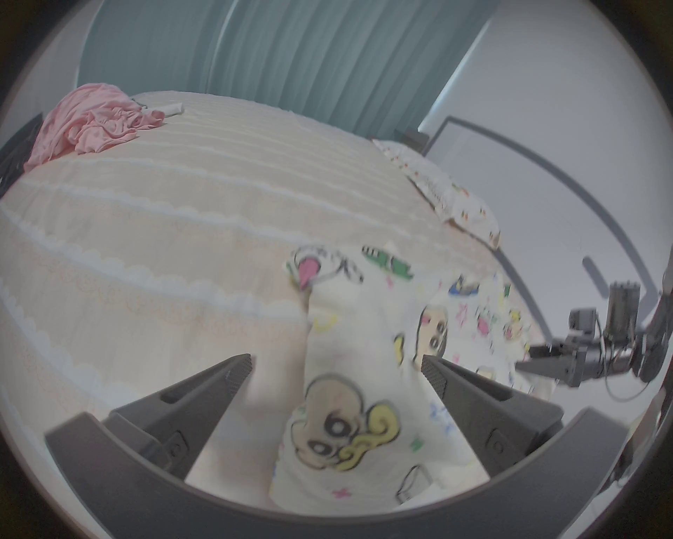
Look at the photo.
[request] Say the depth of the point at (335, 237).
[reply] Approximately 20.2 cm.
[request] What's the camera depth reading for the point at (244, 264)?
[reply] 13.4 cm.
[request] Find the depth of the point at (418, 146).
[reply] The depth is 113.0 cm.
[request] Which is further into the scene, the point at (415, 113) or the point at (320, 211)?
[reply] The point at (415, 113) is more distant.
[request] How far away does the point at (226, 401) sit from the point where this was shot?
[reply] I'd estimate 6.4 cm.
